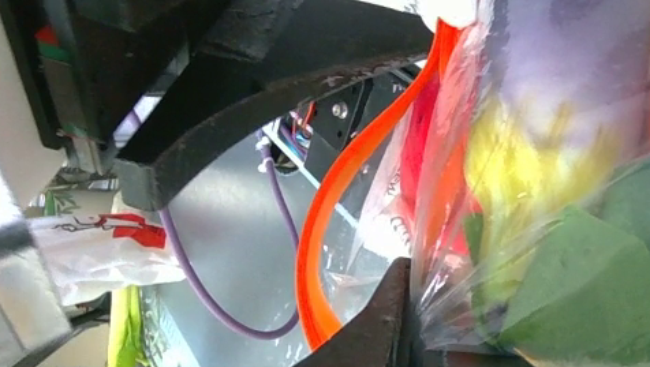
depth reading for point column 328, row 153	52.9 centimeters
foreground pick, point column 348, row 14 vs point column 174, row 63	Point column 174, row 63
range point column 160, row 355 to point column 174, row 63	77.1 centimeters
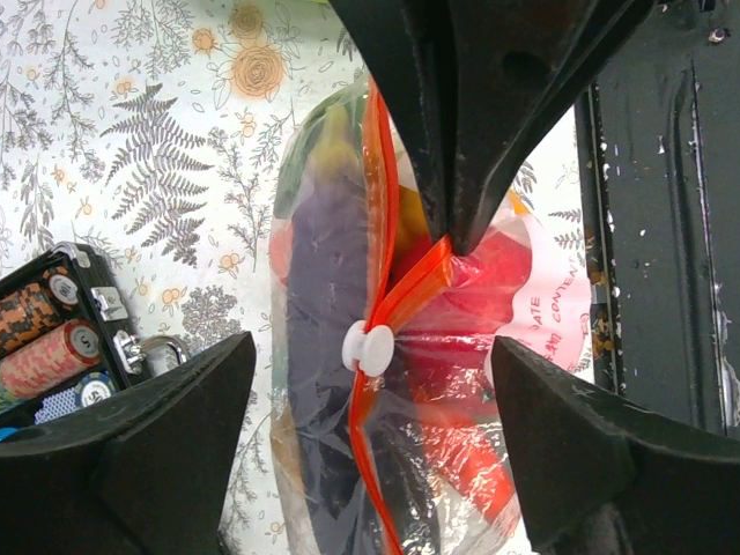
depth reading for point column 75, row 126	43.4 centimeters
foreground pick, point column 332, row 454 vs point column 34, row 197	Point column 332, row 454
range point column 475, row 251 to point column 531, row 186	22.0 centimeters
